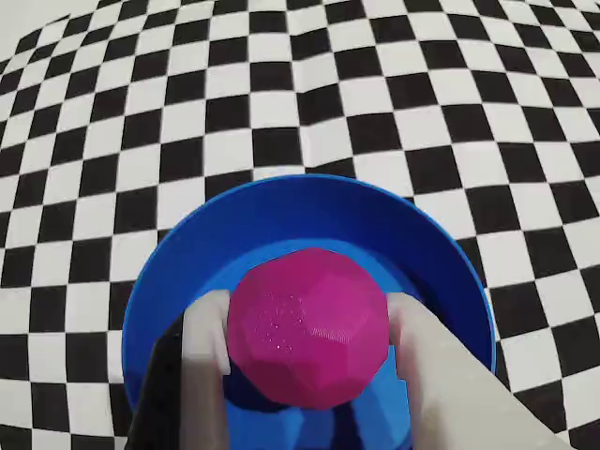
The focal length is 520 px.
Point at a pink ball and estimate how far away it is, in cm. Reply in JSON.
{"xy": [309, 325], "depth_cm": 9.8}
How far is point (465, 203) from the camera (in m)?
0.193
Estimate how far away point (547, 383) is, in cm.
16.0
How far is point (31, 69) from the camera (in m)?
0.242
